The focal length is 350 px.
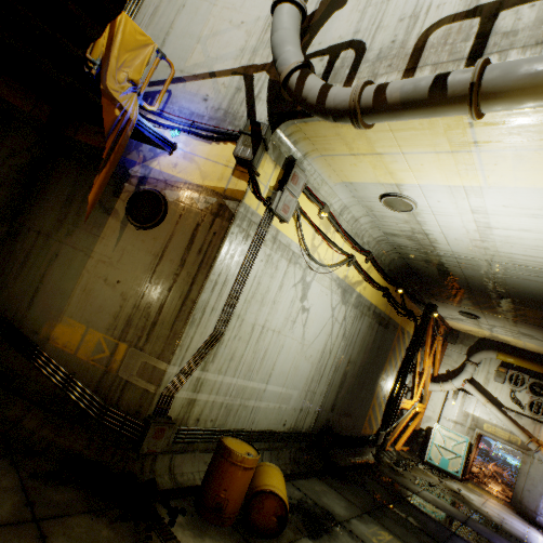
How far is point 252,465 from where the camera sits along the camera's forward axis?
6.05 m

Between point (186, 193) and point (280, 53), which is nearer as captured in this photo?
point (280, 53)

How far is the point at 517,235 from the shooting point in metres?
7.56

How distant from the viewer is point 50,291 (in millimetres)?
6481

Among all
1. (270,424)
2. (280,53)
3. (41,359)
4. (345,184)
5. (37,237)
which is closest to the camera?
(280,53)

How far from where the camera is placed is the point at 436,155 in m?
6.03

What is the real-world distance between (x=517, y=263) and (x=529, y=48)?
19.6 feet

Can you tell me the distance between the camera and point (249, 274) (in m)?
7.11

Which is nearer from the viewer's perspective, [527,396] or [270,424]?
[270,424]

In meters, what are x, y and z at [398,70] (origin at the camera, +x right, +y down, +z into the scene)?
(1.93, -3.08, 5.36)

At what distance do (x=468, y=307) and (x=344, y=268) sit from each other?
25.4 feet

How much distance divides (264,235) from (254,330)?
212 centimetres

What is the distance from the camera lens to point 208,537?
544cm

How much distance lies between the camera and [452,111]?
13.8 ft

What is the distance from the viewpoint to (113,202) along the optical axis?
22.1 feet

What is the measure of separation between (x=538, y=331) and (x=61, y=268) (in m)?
16.4

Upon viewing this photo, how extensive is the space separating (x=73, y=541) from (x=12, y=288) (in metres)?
4.59

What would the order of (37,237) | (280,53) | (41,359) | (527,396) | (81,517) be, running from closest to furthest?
(81,517), (280,53), (41,359), (37,237), (527,396)

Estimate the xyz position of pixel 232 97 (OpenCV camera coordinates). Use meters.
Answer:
(-0.83, -3.55, 6.99)

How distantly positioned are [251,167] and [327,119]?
1707 mm

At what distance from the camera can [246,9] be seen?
733 centimetres

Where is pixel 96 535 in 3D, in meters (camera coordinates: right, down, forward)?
(-2.31, 3.48, 4.50)

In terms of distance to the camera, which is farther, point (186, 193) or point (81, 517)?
point (186, 193)
